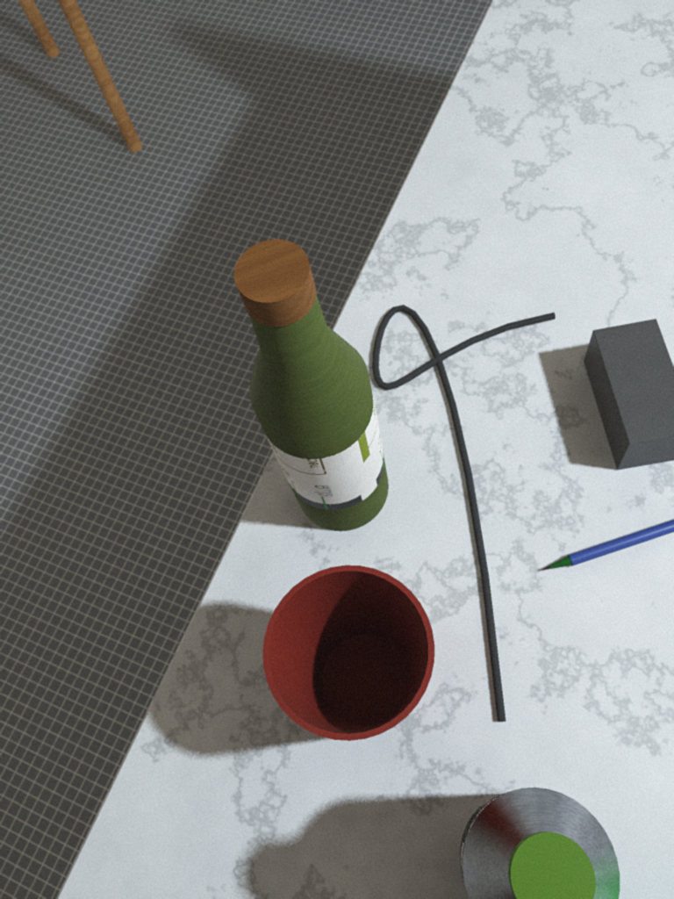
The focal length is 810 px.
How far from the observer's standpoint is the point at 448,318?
0.567 meters

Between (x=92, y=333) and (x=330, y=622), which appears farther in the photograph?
(x=92, y=333)

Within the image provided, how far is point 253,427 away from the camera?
4.497 ft

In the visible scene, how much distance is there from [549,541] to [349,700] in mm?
153

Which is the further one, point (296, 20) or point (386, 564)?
point (296, 20)

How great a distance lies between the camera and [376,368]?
55.3 centimetres

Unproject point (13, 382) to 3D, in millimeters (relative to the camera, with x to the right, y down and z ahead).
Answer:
(-587, -122, 1471)

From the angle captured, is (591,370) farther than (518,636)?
Yes

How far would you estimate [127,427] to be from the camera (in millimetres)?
1402

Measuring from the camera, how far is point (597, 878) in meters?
0.314

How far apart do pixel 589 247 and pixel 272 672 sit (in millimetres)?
378

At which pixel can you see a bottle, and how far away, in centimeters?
(311, 391), 36.7 centimeters

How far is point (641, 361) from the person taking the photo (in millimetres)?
491

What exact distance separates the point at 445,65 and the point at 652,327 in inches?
53.49

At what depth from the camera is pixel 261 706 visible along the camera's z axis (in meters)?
0.475

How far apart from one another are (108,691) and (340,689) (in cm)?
85.5

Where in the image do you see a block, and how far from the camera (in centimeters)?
(634, 391), 48.4 centimeters

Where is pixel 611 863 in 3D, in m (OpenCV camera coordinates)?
(0.111, 0.167, 0.327)

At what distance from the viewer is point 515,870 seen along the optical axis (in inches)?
11.65
